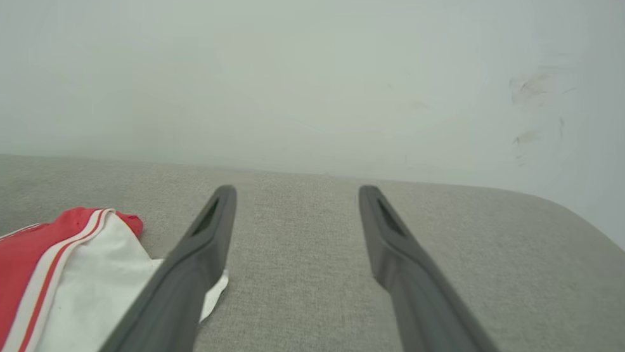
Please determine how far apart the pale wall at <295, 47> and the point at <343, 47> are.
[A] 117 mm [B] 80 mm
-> [B] 80 mm
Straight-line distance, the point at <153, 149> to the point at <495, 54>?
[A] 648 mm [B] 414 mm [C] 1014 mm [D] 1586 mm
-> [A] 648 mm
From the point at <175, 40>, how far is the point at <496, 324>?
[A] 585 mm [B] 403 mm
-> [A] 585 mm
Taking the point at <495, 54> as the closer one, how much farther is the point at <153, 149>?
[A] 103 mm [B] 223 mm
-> [A] 103 mm
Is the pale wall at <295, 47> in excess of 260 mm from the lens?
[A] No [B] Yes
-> [B] Yes
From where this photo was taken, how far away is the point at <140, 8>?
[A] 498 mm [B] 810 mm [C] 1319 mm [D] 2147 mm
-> [A] 498 mm
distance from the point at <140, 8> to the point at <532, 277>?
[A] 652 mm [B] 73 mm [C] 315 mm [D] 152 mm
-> [A] 652 mm
